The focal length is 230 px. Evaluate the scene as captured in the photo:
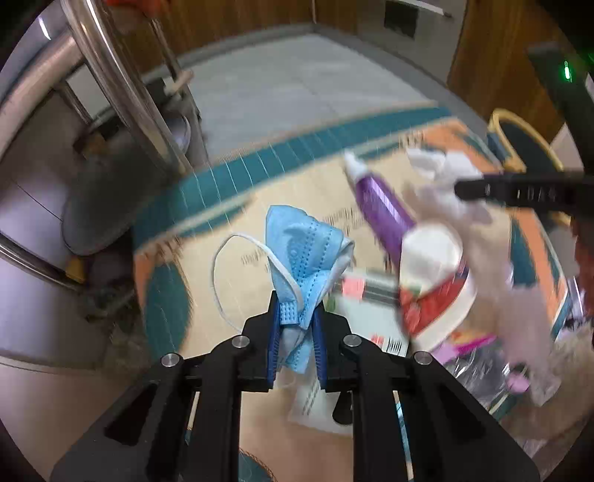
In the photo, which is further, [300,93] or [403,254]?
[300,93]

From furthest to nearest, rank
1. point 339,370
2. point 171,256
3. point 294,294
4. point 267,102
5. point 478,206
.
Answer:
point 267,102, point 171,256, point 478,206, point 294,294, point 339,370

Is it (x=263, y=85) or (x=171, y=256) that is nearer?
(x=171, y=256)

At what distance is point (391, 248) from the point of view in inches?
7.28

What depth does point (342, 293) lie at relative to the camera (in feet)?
0.547

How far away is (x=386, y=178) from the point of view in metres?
0.230

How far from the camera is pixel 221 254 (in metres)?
0.209

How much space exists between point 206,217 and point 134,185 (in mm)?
160

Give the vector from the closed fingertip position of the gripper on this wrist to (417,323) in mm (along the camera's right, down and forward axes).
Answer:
(88, 22, 7)

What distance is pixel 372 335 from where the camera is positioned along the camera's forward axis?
0.151m

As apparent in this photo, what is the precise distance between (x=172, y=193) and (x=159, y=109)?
0.300m

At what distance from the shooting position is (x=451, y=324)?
0.135 meters

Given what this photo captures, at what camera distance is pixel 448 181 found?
157 millimetres

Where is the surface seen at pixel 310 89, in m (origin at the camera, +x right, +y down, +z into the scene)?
(0.061, -0.566, 0.700)

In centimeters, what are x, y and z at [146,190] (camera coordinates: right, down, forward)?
(-20.0, -7.2, 25.8)

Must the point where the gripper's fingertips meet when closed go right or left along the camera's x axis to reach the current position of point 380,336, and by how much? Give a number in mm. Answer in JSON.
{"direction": "right", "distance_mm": 64}

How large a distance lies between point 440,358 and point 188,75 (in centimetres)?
73.1

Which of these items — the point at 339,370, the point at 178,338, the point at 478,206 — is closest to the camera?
the point at 339,370

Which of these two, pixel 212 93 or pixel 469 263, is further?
pixel 212 93

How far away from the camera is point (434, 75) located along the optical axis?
55.0 centimetres

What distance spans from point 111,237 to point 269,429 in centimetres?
30.1

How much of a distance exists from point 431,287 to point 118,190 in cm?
40.8

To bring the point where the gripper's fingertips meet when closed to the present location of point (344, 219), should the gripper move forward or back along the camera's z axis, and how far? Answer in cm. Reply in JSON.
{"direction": "forward", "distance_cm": 8.4}

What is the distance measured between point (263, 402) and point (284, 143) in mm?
272

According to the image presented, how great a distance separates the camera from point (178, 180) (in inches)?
9.45

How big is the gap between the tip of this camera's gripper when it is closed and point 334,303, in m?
0.046

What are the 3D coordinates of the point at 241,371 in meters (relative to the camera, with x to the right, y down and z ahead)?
(-0.017, 0.042, 0.065)
